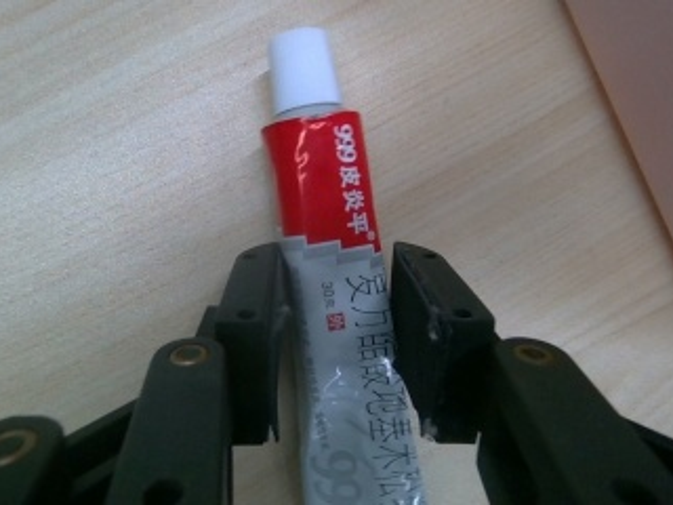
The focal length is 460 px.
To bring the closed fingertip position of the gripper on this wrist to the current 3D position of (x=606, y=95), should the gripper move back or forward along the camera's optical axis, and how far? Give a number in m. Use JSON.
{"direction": "forward", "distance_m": 0.019}

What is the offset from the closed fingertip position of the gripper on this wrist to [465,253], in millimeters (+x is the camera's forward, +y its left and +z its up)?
(10, -34, 6)

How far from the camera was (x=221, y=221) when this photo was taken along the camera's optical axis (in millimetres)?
105

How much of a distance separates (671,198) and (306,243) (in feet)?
0.332

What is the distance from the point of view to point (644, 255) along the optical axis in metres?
0.139

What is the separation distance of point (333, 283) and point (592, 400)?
45 mm

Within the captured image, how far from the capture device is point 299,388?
0.302ft

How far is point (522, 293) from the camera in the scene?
0.129 meters

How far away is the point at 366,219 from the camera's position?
0.293 ft

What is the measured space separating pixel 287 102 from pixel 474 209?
6.1 cm

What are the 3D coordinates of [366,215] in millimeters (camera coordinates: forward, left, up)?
(89, -6, 7)

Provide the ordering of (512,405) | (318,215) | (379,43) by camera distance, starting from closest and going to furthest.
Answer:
(512,405), (318,215), (379,43)

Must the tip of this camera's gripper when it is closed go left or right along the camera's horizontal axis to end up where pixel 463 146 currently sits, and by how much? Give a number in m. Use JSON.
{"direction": "right", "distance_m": 0.034}

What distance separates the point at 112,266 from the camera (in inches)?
3.90

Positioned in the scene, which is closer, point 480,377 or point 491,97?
point 480,377

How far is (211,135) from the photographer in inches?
4.08

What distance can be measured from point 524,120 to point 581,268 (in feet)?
0.144

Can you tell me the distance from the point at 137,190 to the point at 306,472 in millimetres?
71

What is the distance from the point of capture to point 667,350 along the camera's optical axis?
5.62 inches

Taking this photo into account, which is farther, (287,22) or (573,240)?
(573,240)

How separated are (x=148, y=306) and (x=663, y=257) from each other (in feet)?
0.469

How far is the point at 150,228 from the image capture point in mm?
101

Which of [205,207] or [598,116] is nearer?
[205,207]

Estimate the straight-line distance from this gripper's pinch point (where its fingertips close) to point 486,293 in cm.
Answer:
4.3

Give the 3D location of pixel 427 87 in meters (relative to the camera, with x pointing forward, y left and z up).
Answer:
(0.118, -0.023, 0.042)

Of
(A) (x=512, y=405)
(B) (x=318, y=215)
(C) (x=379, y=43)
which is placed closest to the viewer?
(A) (x=512, y=405)

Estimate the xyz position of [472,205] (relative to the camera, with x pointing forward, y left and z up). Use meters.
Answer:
(0.123, -0.035, 0.012)
